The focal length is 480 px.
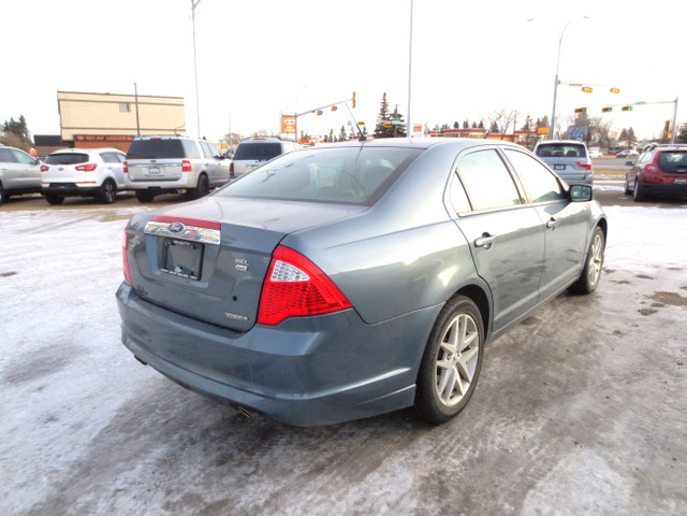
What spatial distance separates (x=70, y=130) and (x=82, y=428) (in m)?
78.4

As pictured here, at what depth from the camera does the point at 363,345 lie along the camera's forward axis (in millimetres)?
2154

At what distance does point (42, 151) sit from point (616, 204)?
8807 centimetres

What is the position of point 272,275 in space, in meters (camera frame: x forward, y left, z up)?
(2.04, 0.30, -0.08)

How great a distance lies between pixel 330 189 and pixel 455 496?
1.72m

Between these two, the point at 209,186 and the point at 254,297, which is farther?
the point at 209,186

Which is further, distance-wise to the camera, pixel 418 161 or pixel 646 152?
pixel 646 152

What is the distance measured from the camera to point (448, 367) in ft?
8.71

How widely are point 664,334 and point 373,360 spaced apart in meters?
3.05

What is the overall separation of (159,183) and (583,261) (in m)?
11.6

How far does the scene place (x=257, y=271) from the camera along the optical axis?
6.84ft

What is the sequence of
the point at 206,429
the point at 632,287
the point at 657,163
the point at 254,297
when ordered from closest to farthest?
1. the point at 254,297
2. the point at 206,429
3. the point at 632,287
4. the point at 657,163

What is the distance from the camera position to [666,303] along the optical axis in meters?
4.68

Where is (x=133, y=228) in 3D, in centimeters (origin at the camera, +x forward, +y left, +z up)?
(271, 118, 17)

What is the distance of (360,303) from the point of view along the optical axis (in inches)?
83.2

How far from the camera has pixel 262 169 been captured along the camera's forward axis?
360 cm

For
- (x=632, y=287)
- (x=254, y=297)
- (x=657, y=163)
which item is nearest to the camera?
(x=254, y=297)

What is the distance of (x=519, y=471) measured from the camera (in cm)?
229

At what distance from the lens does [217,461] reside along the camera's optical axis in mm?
2377

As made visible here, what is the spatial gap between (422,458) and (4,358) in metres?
3.10

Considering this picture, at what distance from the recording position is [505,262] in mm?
3072

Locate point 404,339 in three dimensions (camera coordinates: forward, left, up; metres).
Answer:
(2.31, -0.29, -0.39)

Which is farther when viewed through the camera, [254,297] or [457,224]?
[457,224]
